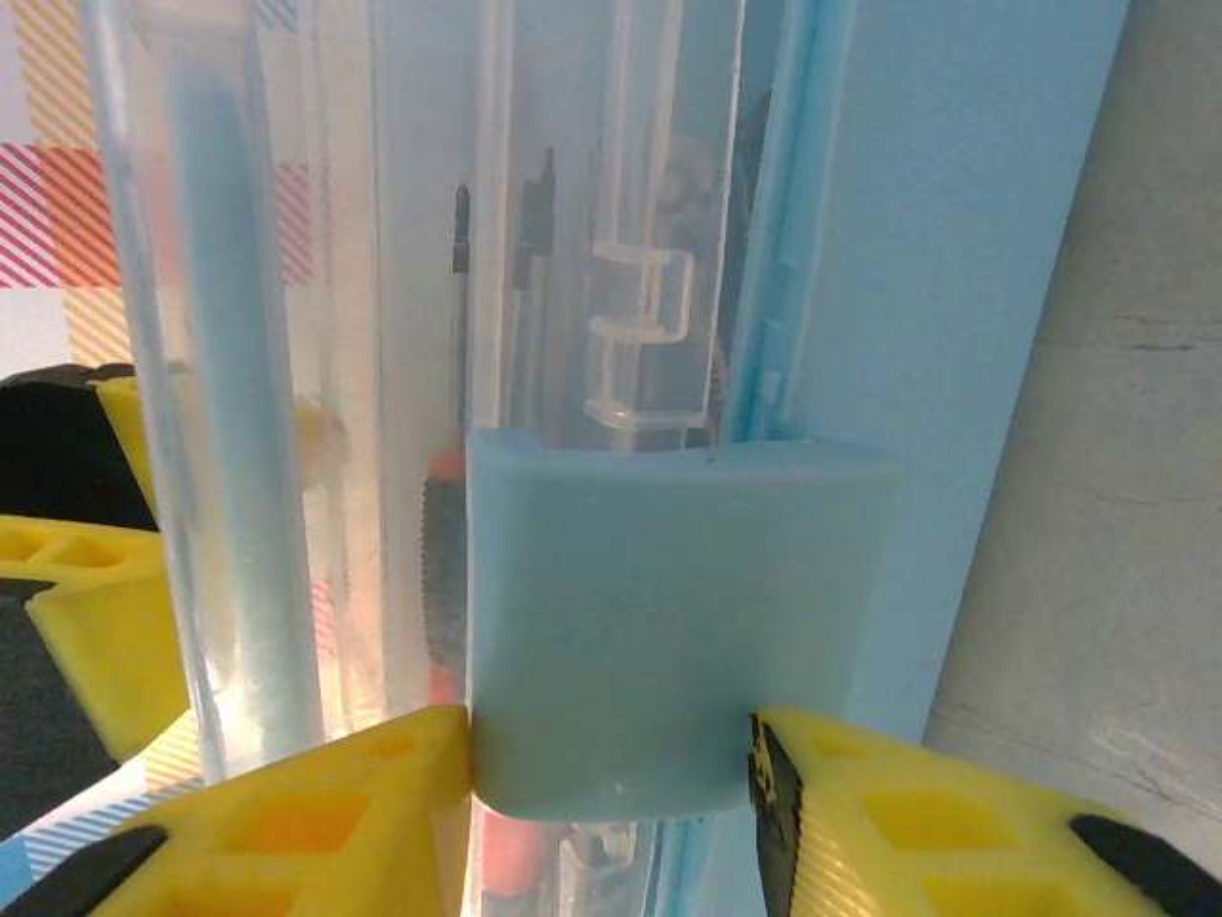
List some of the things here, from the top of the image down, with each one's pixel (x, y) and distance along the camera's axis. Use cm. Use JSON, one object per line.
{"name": "clear plastic case", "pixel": [358, 237], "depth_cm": 8.9}
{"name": "screwdriver", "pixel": [443, 499], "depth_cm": 10.2}

